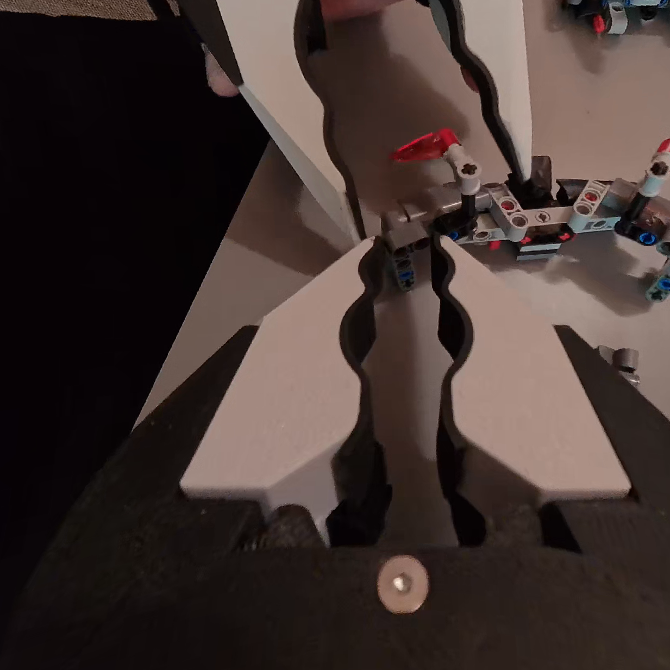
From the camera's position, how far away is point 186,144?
0.922ft

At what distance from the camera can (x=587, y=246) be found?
0.544ft

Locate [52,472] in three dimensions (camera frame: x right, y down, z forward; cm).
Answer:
(-12.7, 6.1, 23.9)

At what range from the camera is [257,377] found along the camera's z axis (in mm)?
86

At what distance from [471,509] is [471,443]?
0.314ft

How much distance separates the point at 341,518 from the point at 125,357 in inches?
6.07

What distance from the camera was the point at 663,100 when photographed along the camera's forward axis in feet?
0.577

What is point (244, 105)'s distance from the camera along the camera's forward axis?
0.972 ft

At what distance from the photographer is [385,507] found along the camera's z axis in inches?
6.14

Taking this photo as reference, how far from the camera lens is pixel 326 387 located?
0.269 feet

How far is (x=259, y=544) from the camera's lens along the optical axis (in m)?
0.069

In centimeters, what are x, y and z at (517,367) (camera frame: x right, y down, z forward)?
(3.5, 0.6, 8.0)

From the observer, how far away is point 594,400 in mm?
72

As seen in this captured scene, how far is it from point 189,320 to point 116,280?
97mm

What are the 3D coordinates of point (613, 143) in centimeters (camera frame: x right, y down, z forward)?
(12.9, -8.8, 17.4)
